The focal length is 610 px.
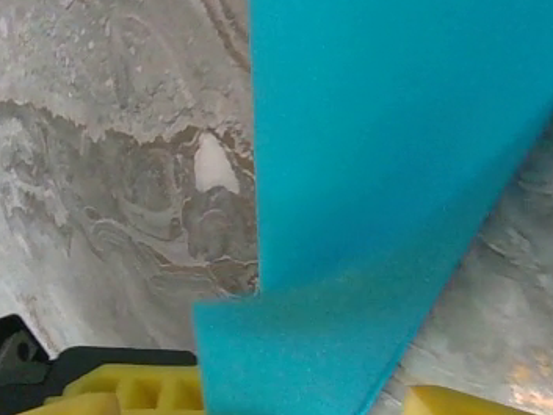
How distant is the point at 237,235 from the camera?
0.17m

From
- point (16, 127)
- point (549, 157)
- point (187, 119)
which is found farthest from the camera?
point (16, 127)

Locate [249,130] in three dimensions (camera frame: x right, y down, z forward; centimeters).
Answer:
(-0.7, -2.0, 16.0)

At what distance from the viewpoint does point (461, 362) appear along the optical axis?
0.12m

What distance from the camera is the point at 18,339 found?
7.48 inches

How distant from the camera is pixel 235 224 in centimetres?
17.3

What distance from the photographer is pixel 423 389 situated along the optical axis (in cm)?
8.9

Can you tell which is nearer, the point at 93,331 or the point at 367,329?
the point at 367,329

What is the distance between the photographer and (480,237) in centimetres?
11.4

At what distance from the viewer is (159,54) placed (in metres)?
0.19

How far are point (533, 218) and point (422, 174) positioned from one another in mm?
20

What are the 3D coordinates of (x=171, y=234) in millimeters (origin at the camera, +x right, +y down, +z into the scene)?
(-35, 9, 203)

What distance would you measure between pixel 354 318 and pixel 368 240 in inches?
0.71

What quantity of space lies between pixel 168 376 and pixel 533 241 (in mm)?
98

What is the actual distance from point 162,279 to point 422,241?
0.12 metres

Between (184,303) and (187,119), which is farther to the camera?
(184,303)

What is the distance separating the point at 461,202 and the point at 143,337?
16.1 cm

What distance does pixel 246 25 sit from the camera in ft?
0.50

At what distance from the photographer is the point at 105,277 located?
0.25 meters

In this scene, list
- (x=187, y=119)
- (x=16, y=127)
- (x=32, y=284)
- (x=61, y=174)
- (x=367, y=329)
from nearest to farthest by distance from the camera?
(x=367, y=329)
(x=187, y=119)
(x=61, y=174)
(x=16, y=127)
(x=32, y=284)

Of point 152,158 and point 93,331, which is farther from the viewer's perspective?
point 93,331

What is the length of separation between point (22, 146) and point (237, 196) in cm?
17.8

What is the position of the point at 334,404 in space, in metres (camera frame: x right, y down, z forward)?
(0.013, 0.044, 0.140)
